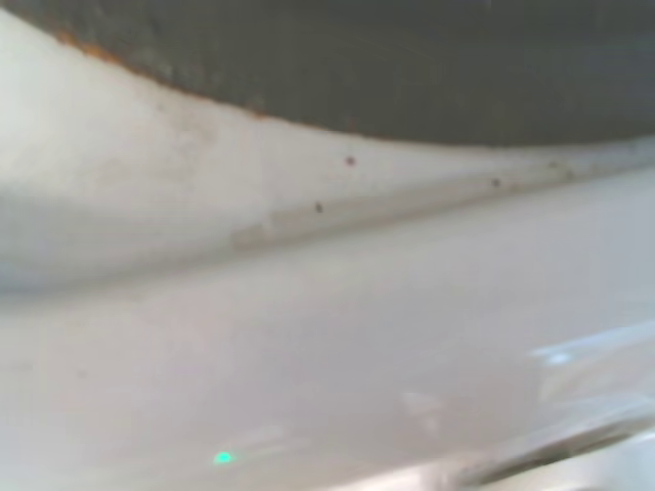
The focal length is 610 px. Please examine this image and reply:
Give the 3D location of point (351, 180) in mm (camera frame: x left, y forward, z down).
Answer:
(-2, 86, -10)

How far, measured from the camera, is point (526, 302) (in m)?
0.079

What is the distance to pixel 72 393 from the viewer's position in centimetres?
6.9

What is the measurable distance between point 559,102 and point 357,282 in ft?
0.130

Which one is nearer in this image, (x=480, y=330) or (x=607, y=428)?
(x=480, y=330)

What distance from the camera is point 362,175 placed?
0.284 feet

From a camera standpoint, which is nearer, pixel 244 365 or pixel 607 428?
pixel 244 365

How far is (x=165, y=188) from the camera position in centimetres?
8.3

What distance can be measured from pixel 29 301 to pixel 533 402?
0.217ft

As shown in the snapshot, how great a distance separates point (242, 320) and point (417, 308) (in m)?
0.022

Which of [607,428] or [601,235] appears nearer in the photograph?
[601,235]

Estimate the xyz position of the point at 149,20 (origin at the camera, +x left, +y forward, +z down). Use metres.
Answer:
(0.024, 0.081, -0.030)

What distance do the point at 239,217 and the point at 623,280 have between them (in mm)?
52

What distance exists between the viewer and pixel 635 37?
0.090m

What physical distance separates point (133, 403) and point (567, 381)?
0.185 feet

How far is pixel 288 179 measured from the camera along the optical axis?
0.280 feet

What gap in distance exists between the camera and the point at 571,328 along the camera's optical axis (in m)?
0.080

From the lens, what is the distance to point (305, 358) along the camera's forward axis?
7.4 cm

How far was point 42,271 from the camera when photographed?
0.080m

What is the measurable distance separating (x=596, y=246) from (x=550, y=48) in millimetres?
29

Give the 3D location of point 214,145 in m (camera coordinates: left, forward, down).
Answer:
(0.017, 0.084, -0.014)
